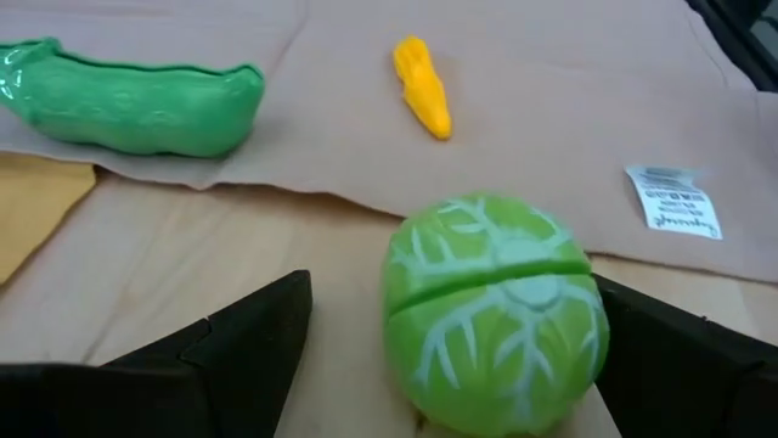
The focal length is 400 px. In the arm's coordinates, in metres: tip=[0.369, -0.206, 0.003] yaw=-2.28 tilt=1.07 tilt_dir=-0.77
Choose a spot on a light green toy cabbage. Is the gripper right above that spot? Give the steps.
Light green toy cabbage: pixel (495, 323)
Where the gripper would land: (429, 291)
Error right in the picture ≈ 0.004 m
Error up in the picture ≈ -0.025 m
Picture right, in the arm's axes = (cos(yaw), sin(yaw)) = (cos(-2.28), sin(-2.28)) = (-0.651, -0.759)
Picture up, in the arm's axes = (-sin(yaw), cos(yaw)) = (0.759, -0.651)
Move = error right × picture right + error up × picture up = 0.004 × (-0.651, -0.759) + (-0.025) × (0.759, -0.651) = (-0.022, 0.013) m
New position = tip + move = (0.369, -0.206) + (-0.022, 0.013) = (0.347, -0.193) m
Length of the move = √((-0.022)² + 0.013²) = 0.026 m
Lined up (within 0.02 m)? 0.026 ≥ 0.02, so no
